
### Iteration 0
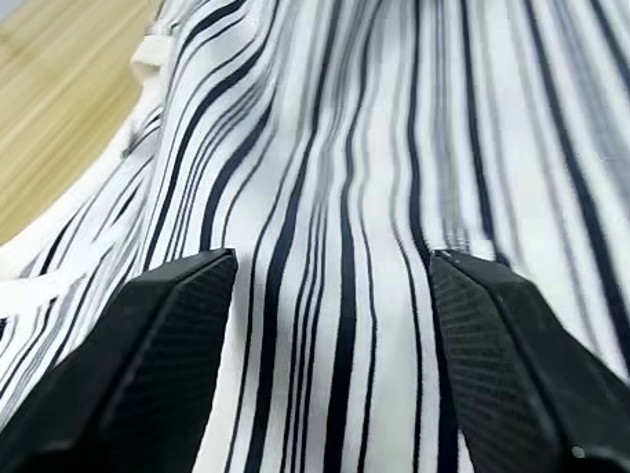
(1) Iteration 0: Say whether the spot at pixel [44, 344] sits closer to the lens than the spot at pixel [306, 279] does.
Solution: no
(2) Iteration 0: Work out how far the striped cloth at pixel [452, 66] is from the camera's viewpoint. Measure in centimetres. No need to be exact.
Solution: around 14 cm

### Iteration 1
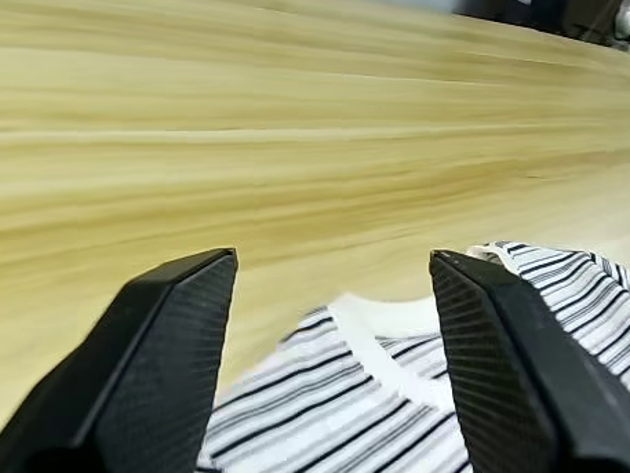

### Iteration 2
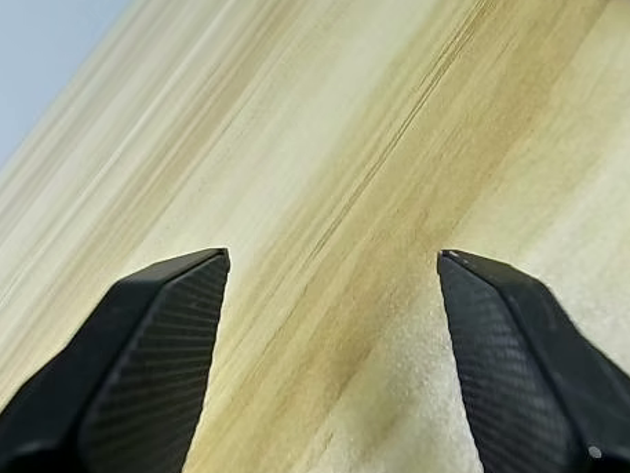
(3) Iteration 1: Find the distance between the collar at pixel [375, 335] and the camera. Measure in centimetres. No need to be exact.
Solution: around 24 cm

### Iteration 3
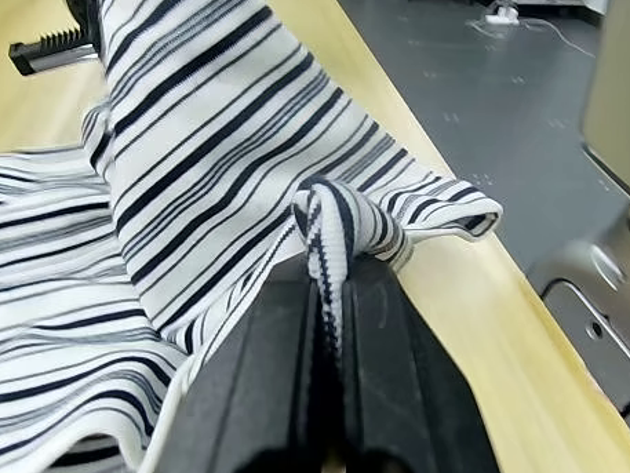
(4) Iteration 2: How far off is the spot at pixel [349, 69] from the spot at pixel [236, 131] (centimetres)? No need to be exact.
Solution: around 8 cm
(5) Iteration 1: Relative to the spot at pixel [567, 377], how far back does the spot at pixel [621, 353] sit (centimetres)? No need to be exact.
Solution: around 20 cm
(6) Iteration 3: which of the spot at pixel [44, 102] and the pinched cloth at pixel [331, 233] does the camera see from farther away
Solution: the spot at pixel [44, 102]
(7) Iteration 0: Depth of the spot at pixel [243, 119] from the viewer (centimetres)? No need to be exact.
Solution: around 15 cm
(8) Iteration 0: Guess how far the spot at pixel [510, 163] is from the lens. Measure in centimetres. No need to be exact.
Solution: around 11 cm
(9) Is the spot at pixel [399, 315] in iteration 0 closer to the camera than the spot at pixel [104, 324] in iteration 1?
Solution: no
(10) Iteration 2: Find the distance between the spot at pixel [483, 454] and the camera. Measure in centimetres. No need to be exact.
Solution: around 7 cm
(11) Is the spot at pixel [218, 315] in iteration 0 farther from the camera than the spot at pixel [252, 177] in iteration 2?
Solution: no
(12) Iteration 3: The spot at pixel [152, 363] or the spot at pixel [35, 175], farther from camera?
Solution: the spot at pixel [35, 175]
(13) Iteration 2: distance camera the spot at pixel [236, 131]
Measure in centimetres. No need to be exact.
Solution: around 24 cm
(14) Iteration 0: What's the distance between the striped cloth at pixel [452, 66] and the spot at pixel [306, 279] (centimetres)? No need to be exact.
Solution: around 9 cm
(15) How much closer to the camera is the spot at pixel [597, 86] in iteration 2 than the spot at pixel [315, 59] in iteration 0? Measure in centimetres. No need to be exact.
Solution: 3 cm
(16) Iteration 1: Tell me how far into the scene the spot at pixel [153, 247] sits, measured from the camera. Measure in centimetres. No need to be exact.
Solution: around 25 cm
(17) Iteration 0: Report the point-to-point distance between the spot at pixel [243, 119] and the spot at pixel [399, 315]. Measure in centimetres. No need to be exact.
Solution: around 9 cm
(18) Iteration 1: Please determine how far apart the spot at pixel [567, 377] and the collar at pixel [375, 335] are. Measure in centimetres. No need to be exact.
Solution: around 19 cm
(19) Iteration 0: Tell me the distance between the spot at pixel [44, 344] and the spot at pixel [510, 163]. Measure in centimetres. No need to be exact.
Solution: around 17 cm
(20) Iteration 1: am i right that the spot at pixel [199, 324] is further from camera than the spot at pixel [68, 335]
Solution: no
